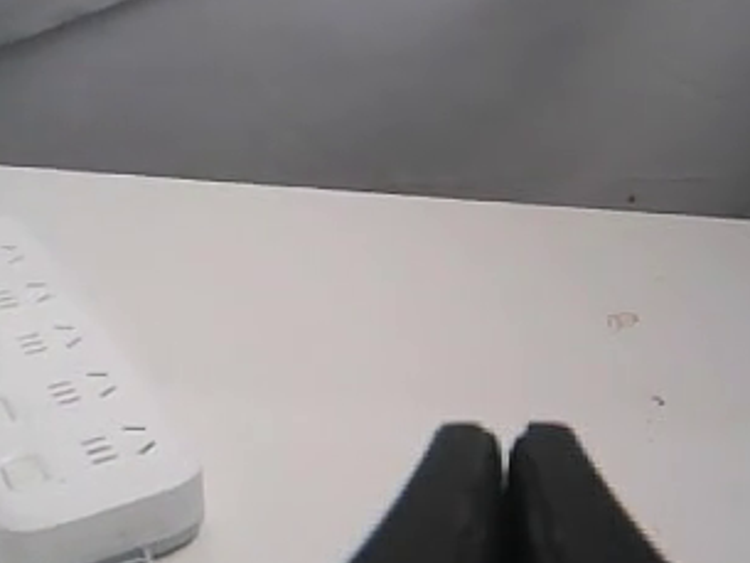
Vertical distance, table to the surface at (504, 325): 0.000 m
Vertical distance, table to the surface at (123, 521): 0.021 m
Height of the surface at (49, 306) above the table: 0.027 m
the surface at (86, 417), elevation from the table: 0.028 m
